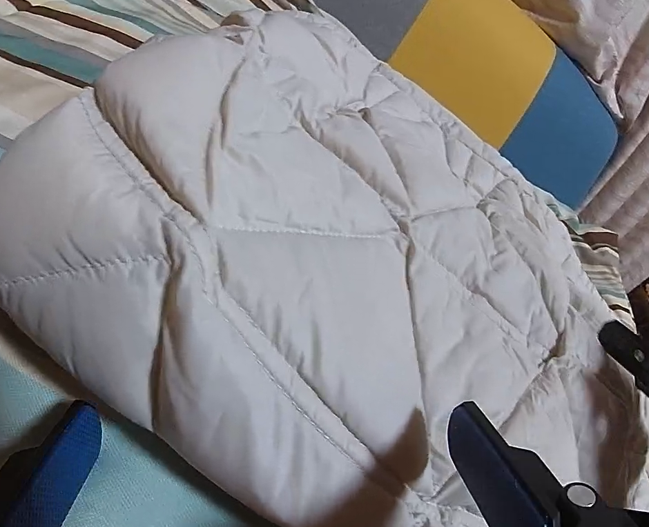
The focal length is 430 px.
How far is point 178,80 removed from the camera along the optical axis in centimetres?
13.2

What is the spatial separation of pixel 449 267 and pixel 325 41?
0.489 feet

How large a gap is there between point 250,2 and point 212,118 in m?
0.62

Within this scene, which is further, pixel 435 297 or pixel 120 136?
pixel 435 297

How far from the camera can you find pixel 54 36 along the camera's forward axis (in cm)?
23.4

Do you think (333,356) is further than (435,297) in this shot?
No

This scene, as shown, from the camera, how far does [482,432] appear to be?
0.10m

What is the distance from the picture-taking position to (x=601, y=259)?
99.5cm

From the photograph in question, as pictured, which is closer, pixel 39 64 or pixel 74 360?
pixel 74 360

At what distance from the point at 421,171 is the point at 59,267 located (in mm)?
162

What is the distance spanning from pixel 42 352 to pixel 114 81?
0.09m

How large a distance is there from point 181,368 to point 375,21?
3.240ft

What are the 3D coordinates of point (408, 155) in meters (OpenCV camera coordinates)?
(0.042, -0.053, 0.203)

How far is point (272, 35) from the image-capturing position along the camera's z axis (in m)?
0.19

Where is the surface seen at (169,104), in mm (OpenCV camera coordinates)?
(-48, -52, 124)

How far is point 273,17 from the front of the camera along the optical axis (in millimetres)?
202

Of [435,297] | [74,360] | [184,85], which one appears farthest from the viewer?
[435,297]

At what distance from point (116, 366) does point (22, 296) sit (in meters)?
0.03

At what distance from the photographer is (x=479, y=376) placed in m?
0.15

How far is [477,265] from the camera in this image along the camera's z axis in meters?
0.18

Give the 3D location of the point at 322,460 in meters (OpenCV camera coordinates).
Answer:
(0.000, 0.052, 0.106)

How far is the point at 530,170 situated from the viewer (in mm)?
1102

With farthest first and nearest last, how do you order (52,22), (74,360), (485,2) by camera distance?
(485,2)
(52,22)
(74,360)
